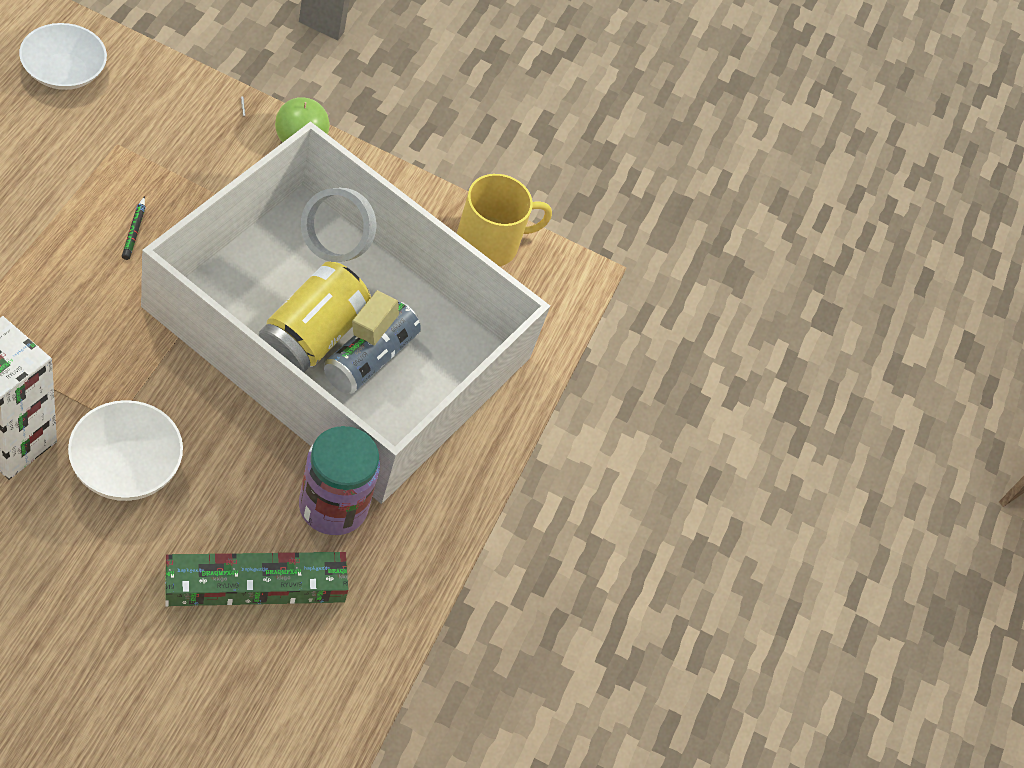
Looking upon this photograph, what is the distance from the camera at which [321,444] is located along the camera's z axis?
183.8cm

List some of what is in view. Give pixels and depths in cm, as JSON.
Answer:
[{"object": "jar", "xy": [339, 480], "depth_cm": 181.8}]

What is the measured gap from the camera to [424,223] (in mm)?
2059

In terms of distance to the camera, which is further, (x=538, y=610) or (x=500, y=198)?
(x=538, y=610)

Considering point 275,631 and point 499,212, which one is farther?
point 499,212

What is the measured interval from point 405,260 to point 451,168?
1.308 m

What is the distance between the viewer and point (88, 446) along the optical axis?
1.902 meters

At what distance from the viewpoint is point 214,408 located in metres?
1.979

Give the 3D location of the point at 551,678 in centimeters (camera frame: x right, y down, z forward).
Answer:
(6.9, 51.7, 284.2)

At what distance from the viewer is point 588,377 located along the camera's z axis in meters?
3.200

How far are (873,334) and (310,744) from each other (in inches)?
77.39

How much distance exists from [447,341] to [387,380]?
10.3 centimetres

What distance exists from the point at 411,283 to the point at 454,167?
1.323m

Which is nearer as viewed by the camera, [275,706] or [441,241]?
[275,706]

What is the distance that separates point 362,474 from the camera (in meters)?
1.828

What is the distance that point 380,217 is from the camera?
6.932 feet

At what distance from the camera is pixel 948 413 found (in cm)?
333.6

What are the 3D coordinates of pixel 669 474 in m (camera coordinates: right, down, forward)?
(0.303, 0.174, 3.118)
